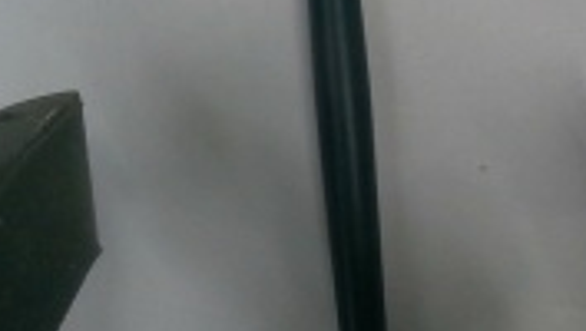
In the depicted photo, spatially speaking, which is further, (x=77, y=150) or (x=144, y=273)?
(x=144, y=273)

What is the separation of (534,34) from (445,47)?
0.043 feet

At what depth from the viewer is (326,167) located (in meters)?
0.104

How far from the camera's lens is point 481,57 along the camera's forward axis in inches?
4.12

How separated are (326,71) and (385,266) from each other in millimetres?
31

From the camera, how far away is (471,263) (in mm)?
108

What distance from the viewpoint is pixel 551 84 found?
0.342ft

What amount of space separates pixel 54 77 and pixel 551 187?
7.6cm

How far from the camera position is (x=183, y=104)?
0.353 ft

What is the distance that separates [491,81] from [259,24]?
0.115 ft

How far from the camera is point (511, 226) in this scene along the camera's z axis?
4.20 inches

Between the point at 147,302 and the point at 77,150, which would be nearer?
the point at 77,150

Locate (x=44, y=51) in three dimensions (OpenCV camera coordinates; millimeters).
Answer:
(-37, -17, 108)

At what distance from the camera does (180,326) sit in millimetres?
111

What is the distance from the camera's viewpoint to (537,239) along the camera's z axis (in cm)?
10.7

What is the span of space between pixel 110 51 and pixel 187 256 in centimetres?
3.3

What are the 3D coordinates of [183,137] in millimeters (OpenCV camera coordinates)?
(-16, -4, 108)

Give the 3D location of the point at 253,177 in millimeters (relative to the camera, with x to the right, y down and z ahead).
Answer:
(-6, 2, 108)

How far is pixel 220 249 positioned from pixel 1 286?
4.3 cm

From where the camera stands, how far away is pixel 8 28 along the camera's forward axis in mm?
108
